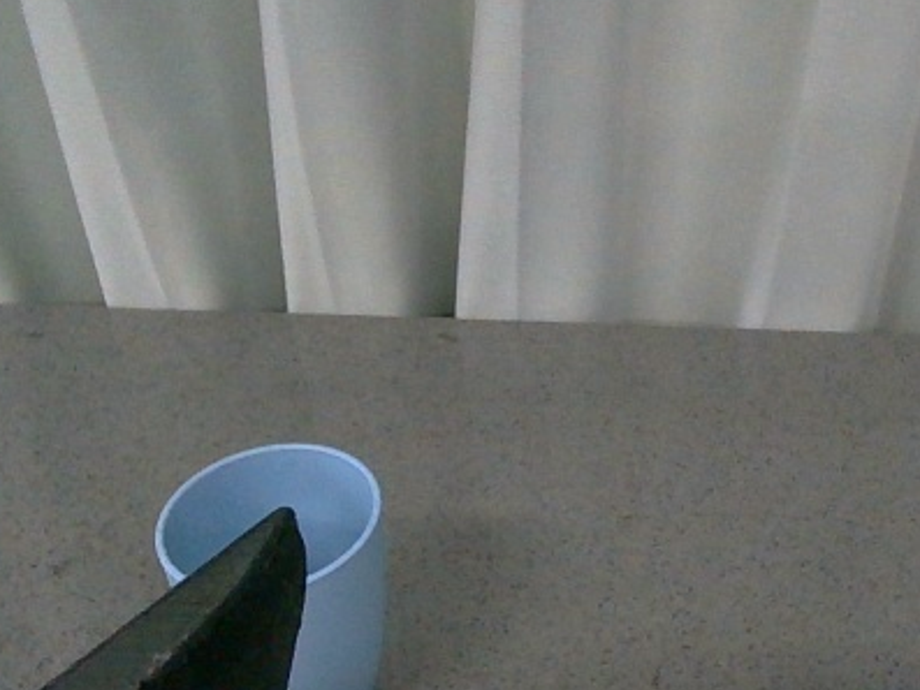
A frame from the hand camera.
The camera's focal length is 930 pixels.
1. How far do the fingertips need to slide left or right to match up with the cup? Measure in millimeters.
119 left
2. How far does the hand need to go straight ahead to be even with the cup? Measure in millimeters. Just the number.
219
